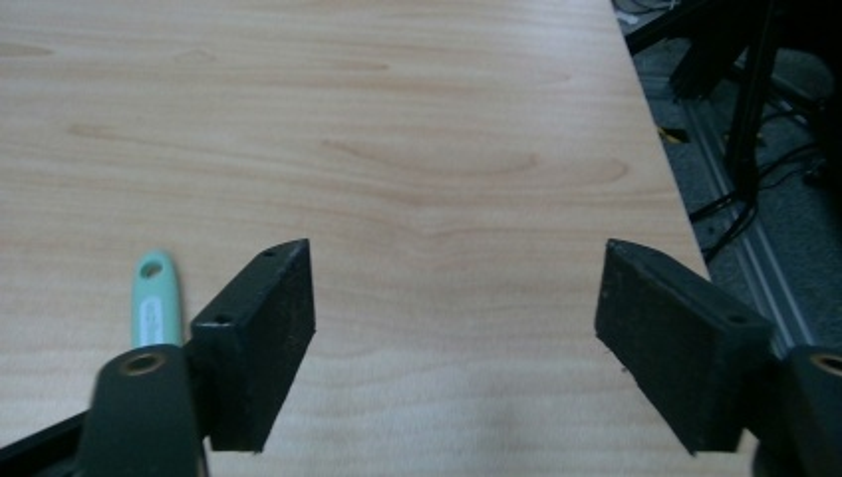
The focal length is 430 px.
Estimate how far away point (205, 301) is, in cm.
15.4
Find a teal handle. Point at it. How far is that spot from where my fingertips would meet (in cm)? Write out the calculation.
Where the fingertips would meet: at (454, 263), depth ~ 11.2 cm
Teal handle: at (155, 301), depth ~ 14.7 cm
Ahead = object depth - fingertip depth = 14.7 - 11.2 = 3.5 cm
Right of the fingertips ~ -9.9 cm
Down from the fingertips ~ 1.5 cm
Distance = sqrt(ahead**2 + right**2 + down**2) = sqrt(3.5**2 + (-9.9)**2 + 1.5**2) = 10.6 cm
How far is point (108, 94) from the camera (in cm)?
20.9
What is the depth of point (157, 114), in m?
0.203
